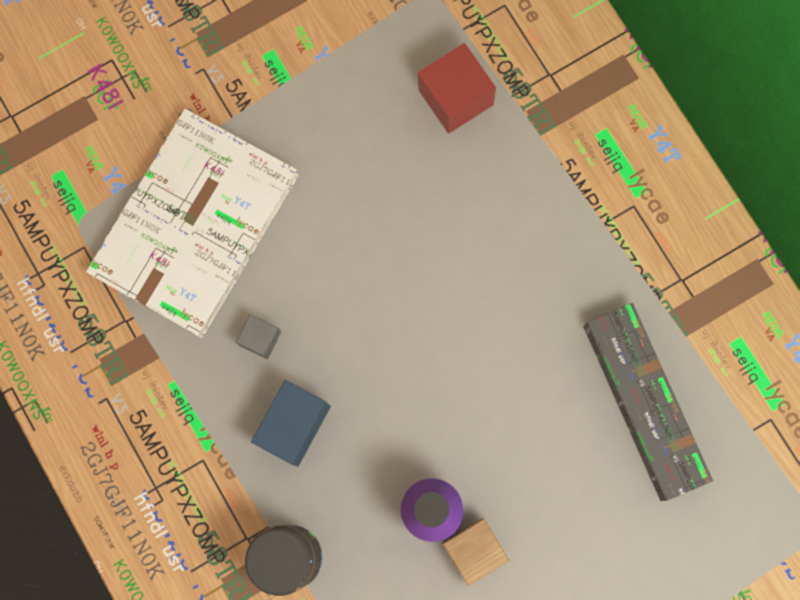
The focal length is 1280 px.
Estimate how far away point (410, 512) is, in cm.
112.6
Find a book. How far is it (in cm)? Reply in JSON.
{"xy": [193, 223], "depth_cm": 127.0}
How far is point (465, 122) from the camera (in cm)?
129.8
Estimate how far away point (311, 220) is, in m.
1.29
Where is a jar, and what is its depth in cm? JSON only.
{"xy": [283, 559], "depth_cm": 112.6}
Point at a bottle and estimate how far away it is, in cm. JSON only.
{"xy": [431, 510], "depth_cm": 110.0}
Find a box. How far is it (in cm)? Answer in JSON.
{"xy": [647, 403], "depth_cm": 121.3}
